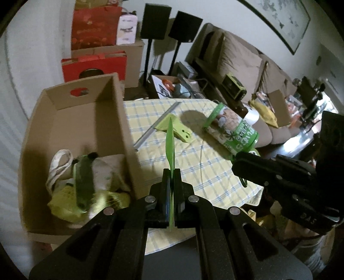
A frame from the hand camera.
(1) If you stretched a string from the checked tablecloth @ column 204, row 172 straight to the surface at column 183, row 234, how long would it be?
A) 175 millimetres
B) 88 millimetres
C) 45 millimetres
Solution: A)
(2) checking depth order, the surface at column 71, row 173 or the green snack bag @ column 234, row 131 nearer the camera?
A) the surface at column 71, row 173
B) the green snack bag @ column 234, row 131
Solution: A)
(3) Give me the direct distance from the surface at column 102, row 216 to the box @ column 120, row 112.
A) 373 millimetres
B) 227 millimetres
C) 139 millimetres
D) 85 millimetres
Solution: B)
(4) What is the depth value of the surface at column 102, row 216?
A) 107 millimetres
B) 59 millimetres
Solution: B)
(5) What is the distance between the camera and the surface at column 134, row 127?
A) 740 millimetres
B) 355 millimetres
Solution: B)
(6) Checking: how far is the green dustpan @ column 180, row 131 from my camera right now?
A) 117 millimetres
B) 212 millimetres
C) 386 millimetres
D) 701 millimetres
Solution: C)
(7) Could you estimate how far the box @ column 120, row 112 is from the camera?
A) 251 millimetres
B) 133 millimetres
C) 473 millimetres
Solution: A)
